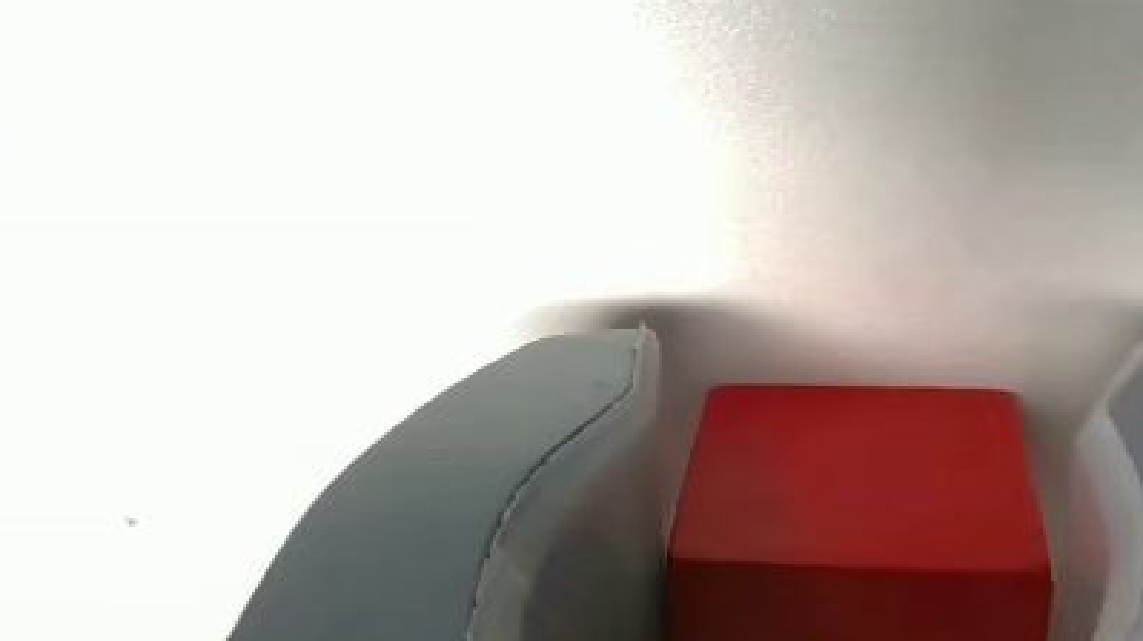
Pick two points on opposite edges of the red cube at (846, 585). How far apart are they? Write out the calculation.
Actual span ≈ 3.9 cm
Edges: (668, 585), (1049, 585)
Span in pixels = 1049 − 668 = 381 px
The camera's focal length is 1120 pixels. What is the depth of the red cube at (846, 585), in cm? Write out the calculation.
Depth = focal length × actual span ÷ span in pixels = 1120 × 3.9 ÷ 381 = 11.5 cm
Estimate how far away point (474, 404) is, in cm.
10.7
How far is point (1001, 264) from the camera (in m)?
0.136
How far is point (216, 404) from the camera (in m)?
0.167
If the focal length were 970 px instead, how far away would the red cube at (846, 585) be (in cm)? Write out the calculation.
Depth = focal length × actual span ÷ span in pixels = 970 × 3.9 ÷ 381 = 9.9 cm
